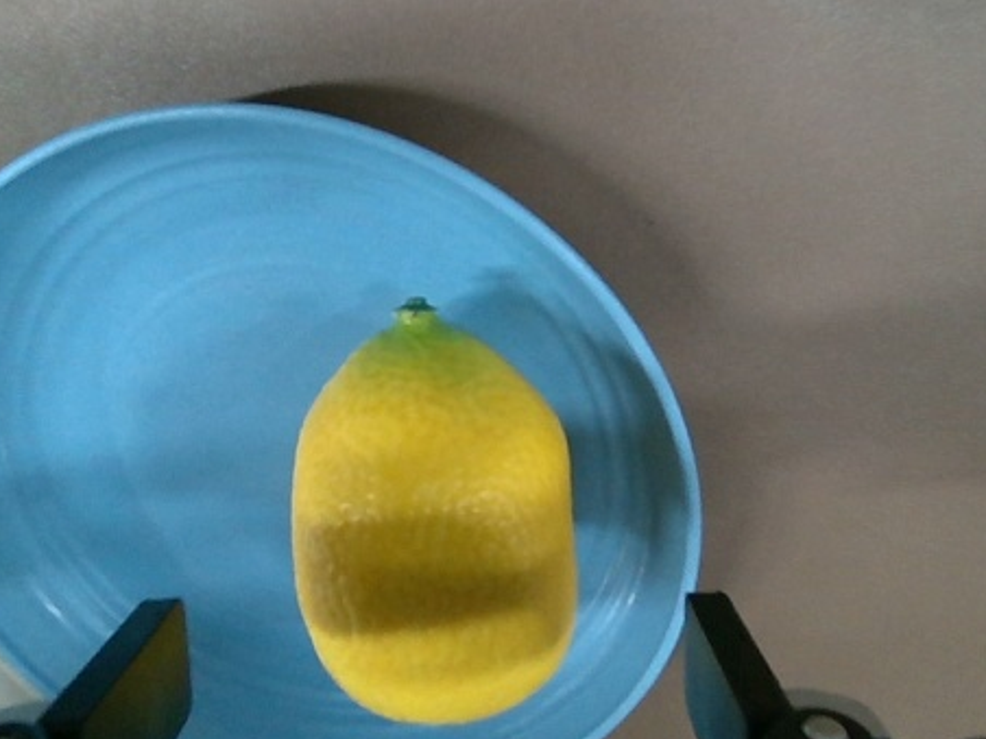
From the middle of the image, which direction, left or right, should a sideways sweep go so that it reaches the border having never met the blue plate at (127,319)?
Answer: right
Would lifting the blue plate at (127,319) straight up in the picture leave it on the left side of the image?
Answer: yes
